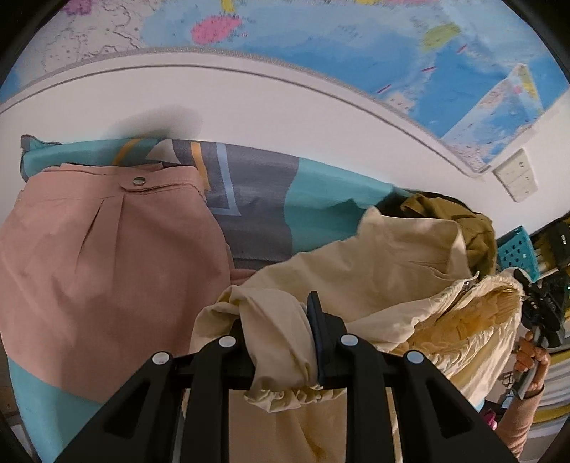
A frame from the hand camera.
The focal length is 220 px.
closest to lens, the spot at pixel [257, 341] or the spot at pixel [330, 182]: the spot at pixel [257, 341]
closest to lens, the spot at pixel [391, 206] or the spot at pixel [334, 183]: the spot at pixel [334, 183]
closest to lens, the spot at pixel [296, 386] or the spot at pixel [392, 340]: the spot at pixel [296, 386]
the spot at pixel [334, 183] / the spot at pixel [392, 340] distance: 22.0 centimeters
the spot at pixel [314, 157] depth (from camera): 25.8 centimeters
